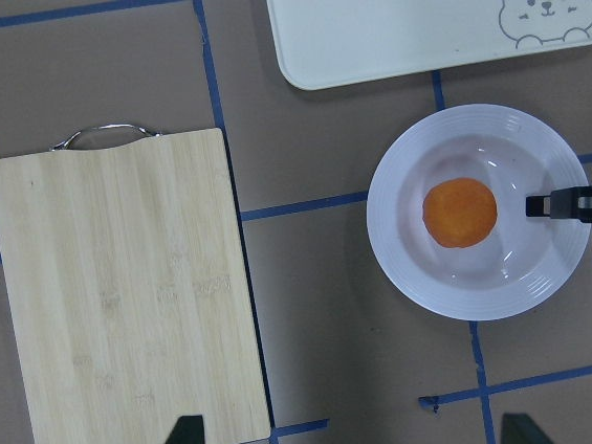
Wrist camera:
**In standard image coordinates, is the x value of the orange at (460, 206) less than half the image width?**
No.

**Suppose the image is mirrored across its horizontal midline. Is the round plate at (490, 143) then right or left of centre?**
Right.

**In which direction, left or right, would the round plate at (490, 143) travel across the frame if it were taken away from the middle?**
Right.

